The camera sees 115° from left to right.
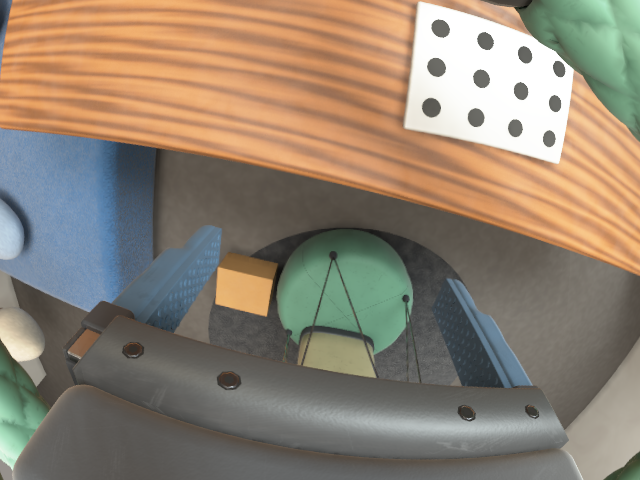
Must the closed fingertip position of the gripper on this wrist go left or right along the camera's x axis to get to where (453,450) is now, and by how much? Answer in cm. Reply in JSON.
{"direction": "right", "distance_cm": 1.9}

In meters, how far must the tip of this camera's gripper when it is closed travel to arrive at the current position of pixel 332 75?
0.249

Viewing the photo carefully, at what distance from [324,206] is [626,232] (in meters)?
0.989

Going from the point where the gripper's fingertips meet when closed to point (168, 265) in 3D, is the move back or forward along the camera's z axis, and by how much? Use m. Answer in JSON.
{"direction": "back", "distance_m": 0.047}

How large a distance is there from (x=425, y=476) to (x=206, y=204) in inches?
50.57

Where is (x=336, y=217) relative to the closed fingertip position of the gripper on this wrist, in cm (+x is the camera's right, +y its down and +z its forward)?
(5.7, -10.2, 107.0)

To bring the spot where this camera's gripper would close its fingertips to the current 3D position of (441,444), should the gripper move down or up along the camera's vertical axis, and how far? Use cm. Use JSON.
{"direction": "down", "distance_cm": 2.4}

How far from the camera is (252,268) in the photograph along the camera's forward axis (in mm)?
1225

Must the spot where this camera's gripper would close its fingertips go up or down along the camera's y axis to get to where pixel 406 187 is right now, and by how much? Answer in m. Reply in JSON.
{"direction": "up", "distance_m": 0.076}

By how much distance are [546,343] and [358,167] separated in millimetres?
1824

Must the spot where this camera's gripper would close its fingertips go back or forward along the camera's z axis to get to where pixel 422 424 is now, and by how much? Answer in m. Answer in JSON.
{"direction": "back", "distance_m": 0.098}

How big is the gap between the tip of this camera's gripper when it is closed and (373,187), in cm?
23.0

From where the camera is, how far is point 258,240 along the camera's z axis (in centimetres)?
127.5

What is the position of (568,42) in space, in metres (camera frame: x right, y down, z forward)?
(0.126, -0.100, 0.105)

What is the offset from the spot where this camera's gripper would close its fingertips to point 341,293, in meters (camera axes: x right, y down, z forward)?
(0.069, 0.172, 0.950)

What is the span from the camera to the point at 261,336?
1.472m

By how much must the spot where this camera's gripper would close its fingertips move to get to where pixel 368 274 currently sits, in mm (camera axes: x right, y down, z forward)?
(158, 102, 916)

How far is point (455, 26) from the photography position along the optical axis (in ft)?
0.886

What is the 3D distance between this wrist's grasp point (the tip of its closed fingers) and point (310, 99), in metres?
0.240

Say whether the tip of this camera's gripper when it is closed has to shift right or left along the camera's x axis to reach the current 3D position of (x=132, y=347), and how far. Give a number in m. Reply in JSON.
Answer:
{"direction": "left", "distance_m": 0.044}
